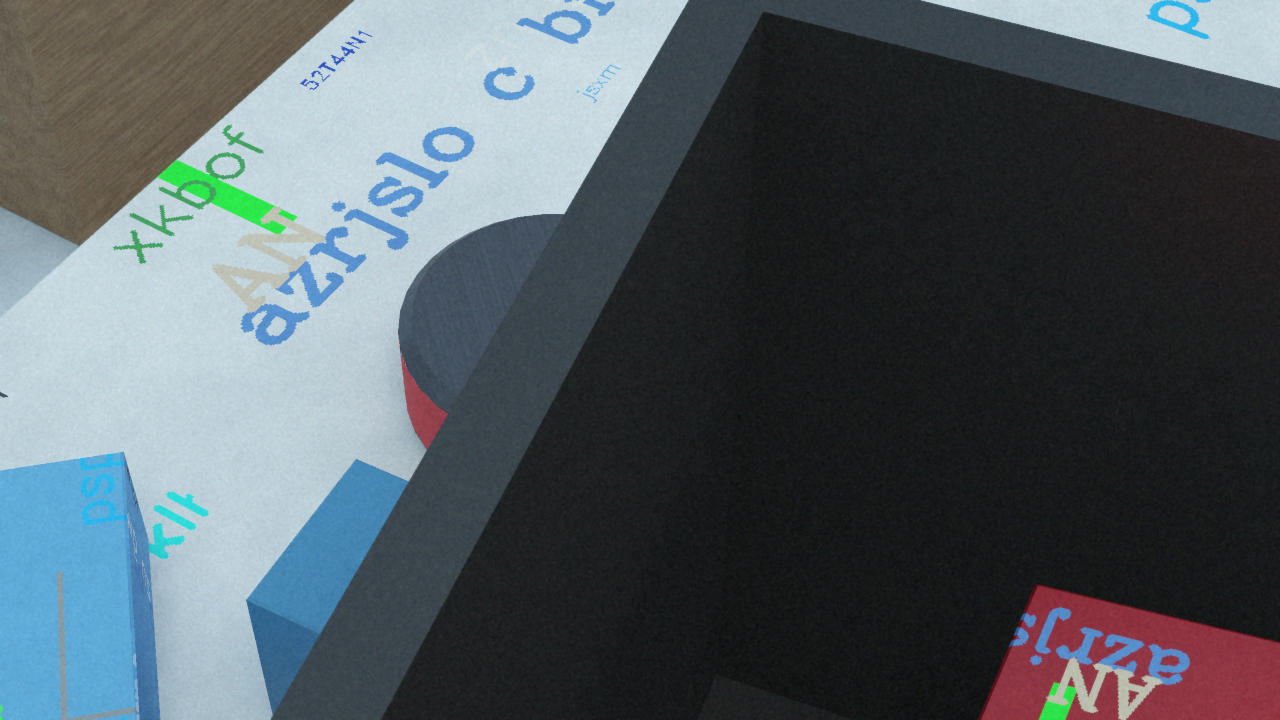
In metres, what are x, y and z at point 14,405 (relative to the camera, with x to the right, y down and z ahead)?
(-0.179, 0.013, 0.593)

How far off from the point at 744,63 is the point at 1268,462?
0.132 m

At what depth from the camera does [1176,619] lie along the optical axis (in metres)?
0.359

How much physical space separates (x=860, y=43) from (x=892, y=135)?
0.068ft

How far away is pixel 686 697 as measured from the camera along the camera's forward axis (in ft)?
1.633

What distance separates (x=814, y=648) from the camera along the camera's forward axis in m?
0.507

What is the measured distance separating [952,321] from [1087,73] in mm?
67

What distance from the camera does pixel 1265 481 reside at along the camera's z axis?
0.407 m

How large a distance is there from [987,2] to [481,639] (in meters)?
0.465

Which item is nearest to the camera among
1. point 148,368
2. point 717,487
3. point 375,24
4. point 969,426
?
point 969,426

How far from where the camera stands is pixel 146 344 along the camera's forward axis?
1.997 ft

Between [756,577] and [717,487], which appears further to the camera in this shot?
[756,577]

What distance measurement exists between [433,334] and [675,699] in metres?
0.135

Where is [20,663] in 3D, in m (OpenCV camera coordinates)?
(-0.147, 0.072, 0.489)

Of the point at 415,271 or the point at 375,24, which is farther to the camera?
the point at 375,24

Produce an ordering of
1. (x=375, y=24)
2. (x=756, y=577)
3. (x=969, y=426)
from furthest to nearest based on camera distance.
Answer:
1. (x=375, y=24)
2. (x=756, y=577)
3. (x=969, y=426)

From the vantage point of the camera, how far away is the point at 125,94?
179.6 centimetres

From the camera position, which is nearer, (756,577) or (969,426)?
(969,426)

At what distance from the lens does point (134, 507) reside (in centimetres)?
53.8

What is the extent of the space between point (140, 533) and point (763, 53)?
249mm

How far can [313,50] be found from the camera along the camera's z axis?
2.286ft

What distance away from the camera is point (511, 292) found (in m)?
0.576

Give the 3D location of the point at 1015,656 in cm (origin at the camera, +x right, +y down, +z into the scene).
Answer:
(6.6, 5.2, 36.2)
